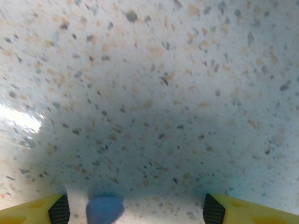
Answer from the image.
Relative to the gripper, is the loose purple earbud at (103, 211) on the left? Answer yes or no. yes
